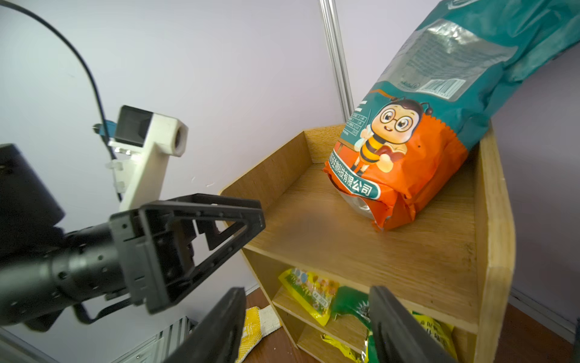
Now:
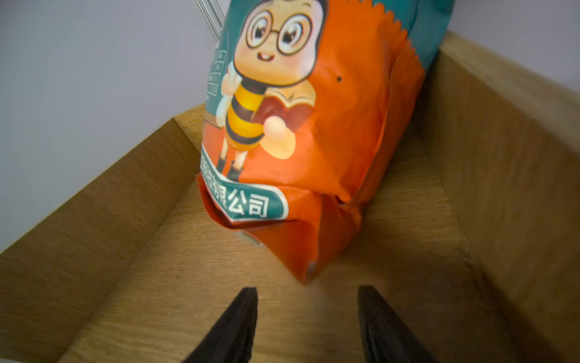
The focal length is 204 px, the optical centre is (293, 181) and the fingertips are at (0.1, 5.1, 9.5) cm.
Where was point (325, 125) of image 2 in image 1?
[408, 163]
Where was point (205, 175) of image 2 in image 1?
[336, 170]
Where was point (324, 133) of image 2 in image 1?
[406, 166]
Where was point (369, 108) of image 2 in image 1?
[430, 160]
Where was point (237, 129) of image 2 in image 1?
[366, 155]
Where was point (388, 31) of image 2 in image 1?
[446, 132]
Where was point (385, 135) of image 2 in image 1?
[436, 173]
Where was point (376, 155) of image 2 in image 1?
[429, 181]
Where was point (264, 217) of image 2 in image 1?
[367, 195]
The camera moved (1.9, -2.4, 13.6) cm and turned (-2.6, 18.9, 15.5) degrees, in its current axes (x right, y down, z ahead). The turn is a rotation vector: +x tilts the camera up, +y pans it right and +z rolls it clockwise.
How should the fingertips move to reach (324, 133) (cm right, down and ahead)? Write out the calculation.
In image 1: (406, 166)
Lens distortion: small
Without the rotation = (406, 166) rotated by (2.6, -18.9, -15.5) degrees = (322, 141)
Disparity in y = 141 - 133 = 8 px, too small to triangulate
Depth ≈ 9.1 cm
Right of the camera = (x - centre x) * depth / focal length = (324 - 293) * 9.1 / 204 = 1.4 cm
Down from the camera = (y - centre y) * depth / focal length = (133 - 181) * 9.1 / 204 = -2.1 cm
Offset = (right, down, depth) - fingertips = (1.4, -2.1, 9.1) - (0.1, 5.1, 9.5) = (1.3, -7.2, -0.4) cm
Would closing now pinch that exact spot? no
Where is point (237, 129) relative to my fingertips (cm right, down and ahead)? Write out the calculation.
In image 1: (366, 155)
Lens distortion: small
Without the rotation = (366, 155) rotated by (2.6, -18.9, -15.5) degrees = (287, 138)
Disparity in x = 287 - 237 = 50 px
Pixels from centre = 287 - 293 = -6 px
Depth = (focal length * move right - pixels from centre * move ahead) / disparity = (204 * 1.9 - (-6) * 13.6) / 50 = (387.6 - (-81.6)) / 50 = 469.2 / 50 = 9.4 cm
Right of the camera ≈ -2.6 cm
Down from the camera ≈ -2.2 cm
Offset = (right, down, depth) - fingertips = (-2.6, -2.2, 9.4) - (0.1, 5.1, 9.5) = (-2.7, -7.3, -0.1) cm
Would closing now pinch that exact spot? no
